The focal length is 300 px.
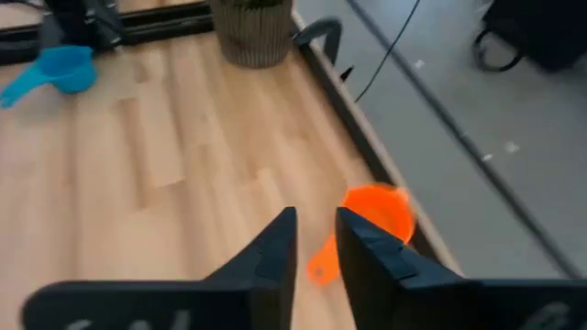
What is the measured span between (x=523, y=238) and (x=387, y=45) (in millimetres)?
1420

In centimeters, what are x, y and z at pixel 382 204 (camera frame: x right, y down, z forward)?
(11.1, 4.6, 36.5)

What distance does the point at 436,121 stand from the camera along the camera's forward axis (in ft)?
5.631

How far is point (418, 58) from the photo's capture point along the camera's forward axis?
200.6 centimetres

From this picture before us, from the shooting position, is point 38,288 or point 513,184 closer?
point 38,288

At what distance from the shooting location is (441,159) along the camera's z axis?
157.5cm

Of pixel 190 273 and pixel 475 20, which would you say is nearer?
pixel 190 273

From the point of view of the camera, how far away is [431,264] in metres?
0.066

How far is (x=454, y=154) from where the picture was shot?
5.257 feet

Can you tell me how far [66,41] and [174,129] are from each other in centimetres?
25.3

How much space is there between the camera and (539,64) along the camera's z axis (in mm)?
2027

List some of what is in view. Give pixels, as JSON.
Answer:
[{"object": "orange cup", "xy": [376, 215]}]

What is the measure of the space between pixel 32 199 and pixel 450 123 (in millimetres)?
1860

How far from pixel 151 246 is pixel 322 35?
462mm

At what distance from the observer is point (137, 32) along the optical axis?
536 millimetres

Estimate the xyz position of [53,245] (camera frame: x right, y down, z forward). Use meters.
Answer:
(-0.284, 0.093, 0.352)

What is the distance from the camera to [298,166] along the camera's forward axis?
0.435 m

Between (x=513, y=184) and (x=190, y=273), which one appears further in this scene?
(x=513, y=184)
